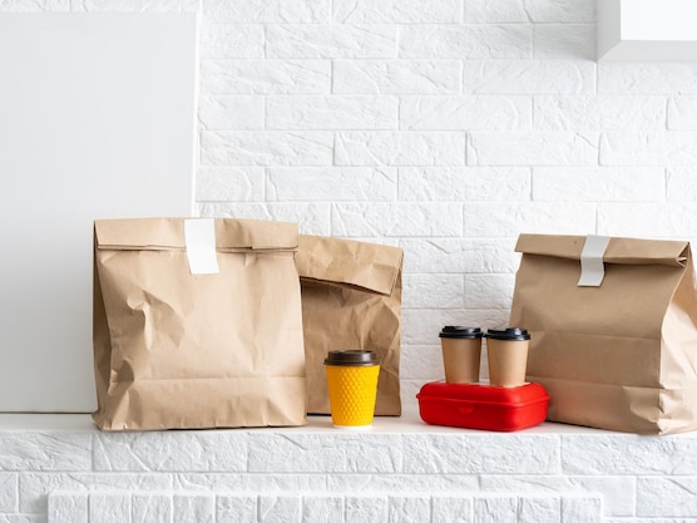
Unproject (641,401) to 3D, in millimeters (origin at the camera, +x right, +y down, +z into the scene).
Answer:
(496, 238, 1429)

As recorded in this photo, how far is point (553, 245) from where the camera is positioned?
5.30 ft

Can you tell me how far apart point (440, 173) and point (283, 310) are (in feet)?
1.76

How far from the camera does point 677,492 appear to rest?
144 cm

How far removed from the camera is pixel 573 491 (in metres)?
1.43

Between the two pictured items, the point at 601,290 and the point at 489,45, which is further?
the point at 489,45

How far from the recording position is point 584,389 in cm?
150

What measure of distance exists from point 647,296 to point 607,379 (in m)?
0.16

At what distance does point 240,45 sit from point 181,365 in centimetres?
78

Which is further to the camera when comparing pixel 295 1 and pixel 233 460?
pixel 295 1

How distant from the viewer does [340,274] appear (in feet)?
5.25

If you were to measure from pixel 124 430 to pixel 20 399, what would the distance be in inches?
16.6

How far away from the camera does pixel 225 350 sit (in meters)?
1.43

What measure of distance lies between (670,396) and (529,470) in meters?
0.27

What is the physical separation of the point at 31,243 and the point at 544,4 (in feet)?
3.98

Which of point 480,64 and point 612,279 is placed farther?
point 480,64

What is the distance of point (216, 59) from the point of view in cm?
185

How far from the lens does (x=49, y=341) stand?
1748 mm

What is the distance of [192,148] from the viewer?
70.3 inches

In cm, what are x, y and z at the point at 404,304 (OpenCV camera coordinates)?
(12, 9, 181)

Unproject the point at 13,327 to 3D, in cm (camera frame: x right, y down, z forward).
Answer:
(-69, 14, 175)
